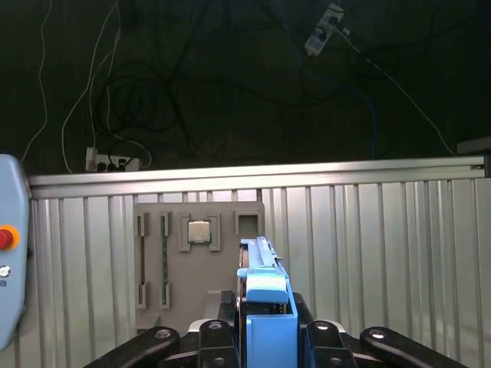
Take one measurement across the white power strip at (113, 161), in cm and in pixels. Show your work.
Actual span ~ 22.8 cm
Edges: (85, 159), (141, 163)
Span in the image = sqrt((141 - 85)**2 + (163 - 159)**2) = 56 px
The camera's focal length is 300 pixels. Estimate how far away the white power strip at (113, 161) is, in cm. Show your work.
Distance from the camera = focal length * actual span / span in the image = 300 * 22.8 / 56 = 122.1 cm
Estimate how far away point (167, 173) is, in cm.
48.9
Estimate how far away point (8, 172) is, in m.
0.45
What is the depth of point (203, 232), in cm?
47.0
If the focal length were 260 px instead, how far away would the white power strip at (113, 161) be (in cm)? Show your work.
Distance from the camera = focal length * actual span / span in the image = 260 * 22.8 / 56 = 105.9 cm
